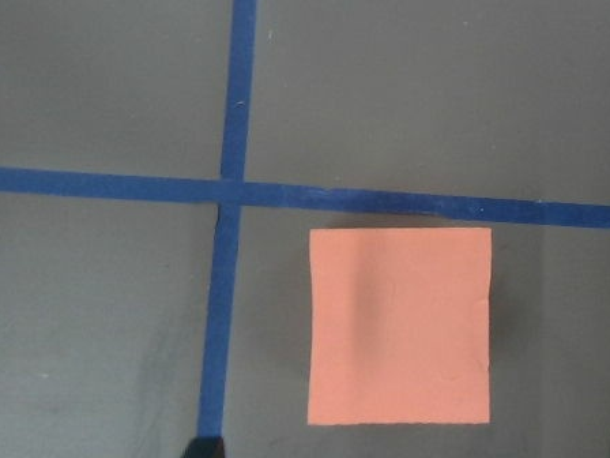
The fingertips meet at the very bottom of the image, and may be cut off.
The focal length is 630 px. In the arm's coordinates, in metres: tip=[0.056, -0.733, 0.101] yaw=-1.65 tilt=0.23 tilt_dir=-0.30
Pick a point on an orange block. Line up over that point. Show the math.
Orange block: at (399, 348)
Spot straight below the gripper: (401, 418)
Gap right in the image: about -0.001 m
Gap up in the image: about 0.022 m
Image right, in the arm's axes = (cos(yaw), sin(yaw)) = (cos(-1.65), sin(-1.65)) = (-0.079, -0.997)
Image up, in the arm's axes = (-sin(yaw), cos(yaw)) = (0.997, -0.079)
Move = gap right * image right + gap up * image up = -0.001 * (-0.079, -0.997) + 0.022 * (0.997, -0.079) = (0.022, -0.001) m
New position = tip + move = (0.056, -0.733) + (0.022, -0.001) = (0.078, -0.734) m
Distance to move = sqrt(0.022^2 + (-0.001)^2) = 0.022 m
Already lined up (within 0.02 m)? 0.022 >= 0.02, so no
